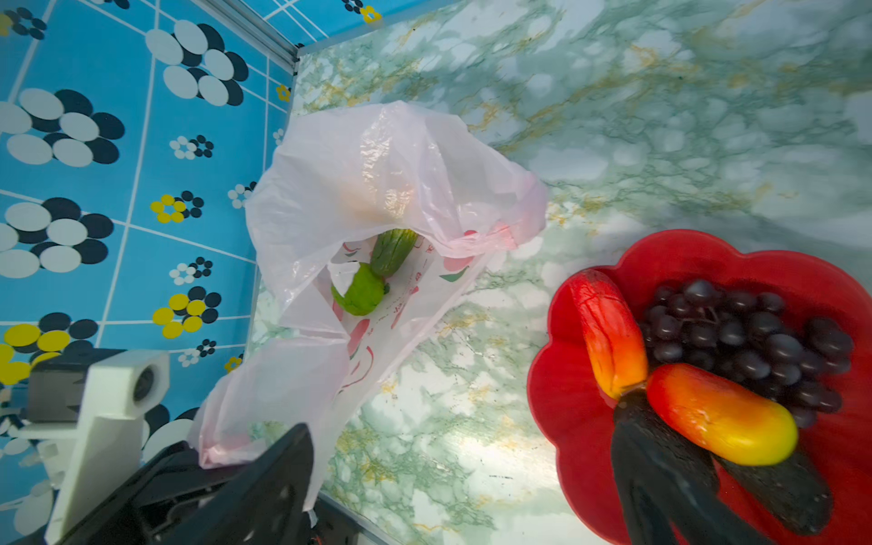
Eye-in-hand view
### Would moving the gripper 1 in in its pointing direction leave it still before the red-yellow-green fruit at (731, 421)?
Yep.

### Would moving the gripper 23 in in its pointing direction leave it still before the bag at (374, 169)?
Nope.

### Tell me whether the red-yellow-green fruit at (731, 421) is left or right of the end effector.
Pretty sure it's right.

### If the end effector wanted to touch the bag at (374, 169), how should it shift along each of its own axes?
Using the gripper's own axes, the move from the fingertips to the bag at (374, 169) is 7.7 cm to the left, 3.7 cm up and 23.6 cm forward.

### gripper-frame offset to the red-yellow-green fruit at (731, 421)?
The hand-frame displacement from the fingertips to the red-yellow-green fruit at (731, 421) is 17.6 cm to the right, 8.0 cm down and 7.1 cm forward.

